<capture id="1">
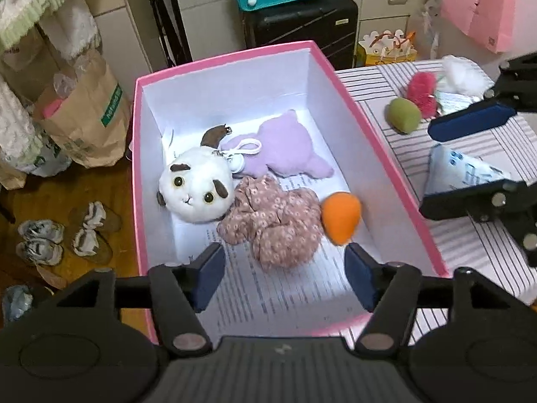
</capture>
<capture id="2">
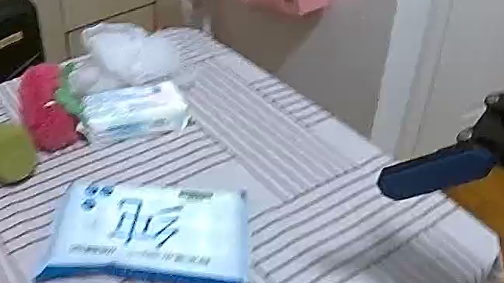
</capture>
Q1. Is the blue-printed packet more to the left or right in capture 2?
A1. left

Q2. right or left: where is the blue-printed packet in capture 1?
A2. right

